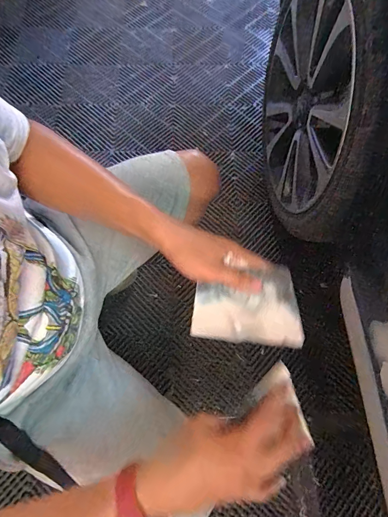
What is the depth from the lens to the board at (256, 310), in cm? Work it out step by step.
Edges: (191, 317), (301, 318)
Real size across the line of sight ≈ 14.3 cm
Size in pixels = √((301 - 191)² + (318 - 317)²) = 110 px
Focal length ≈ 330 px
Depth = focal length · real size / size in pixels = 330 · 14.3 / 110 = 42.9 cm
